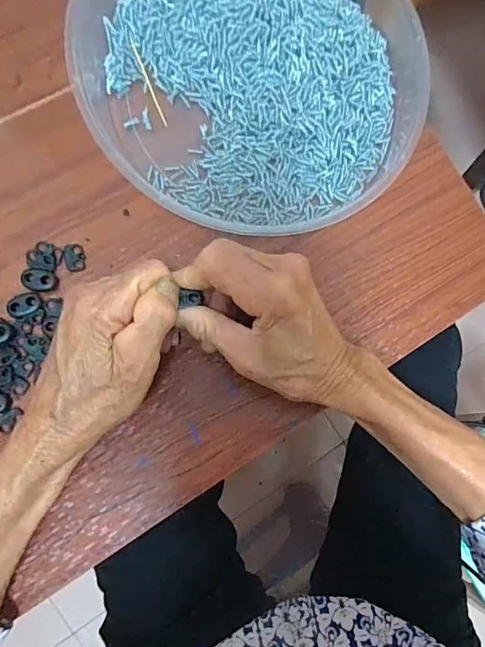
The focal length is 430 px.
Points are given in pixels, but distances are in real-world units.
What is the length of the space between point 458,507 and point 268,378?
0.527ft

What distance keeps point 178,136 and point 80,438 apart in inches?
9.01

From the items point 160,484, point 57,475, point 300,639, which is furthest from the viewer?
point 300,639

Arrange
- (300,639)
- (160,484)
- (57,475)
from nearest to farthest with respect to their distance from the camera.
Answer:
(57,475), (160,484), (300,639)

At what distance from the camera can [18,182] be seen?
0.34m

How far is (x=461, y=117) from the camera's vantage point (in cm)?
113.6

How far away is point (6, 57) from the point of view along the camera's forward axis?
1.251 feet

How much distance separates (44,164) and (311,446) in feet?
2.63

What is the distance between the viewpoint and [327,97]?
0.34 meters

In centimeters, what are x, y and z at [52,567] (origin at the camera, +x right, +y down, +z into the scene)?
(-12.4, 16.2, 27.4)

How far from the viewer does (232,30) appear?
359 mm

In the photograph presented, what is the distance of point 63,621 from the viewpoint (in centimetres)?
76.4

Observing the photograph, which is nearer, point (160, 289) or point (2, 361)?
point (160, 289)

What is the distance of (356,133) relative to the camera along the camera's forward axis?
1.130ft

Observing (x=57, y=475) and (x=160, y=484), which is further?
(x=160, y=484)

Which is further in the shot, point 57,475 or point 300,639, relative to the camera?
point 300,639

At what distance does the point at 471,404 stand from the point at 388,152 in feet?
2.41

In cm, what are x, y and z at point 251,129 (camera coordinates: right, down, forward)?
(1.1, -13.4, 34.7)

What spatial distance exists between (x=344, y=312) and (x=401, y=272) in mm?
57

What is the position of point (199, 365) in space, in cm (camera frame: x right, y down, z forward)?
(-2.8, 3.4, 31.2)

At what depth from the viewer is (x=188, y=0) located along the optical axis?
1.212 feet

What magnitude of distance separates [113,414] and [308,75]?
275 millimetres

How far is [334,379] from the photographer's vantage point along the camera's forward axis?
254mm
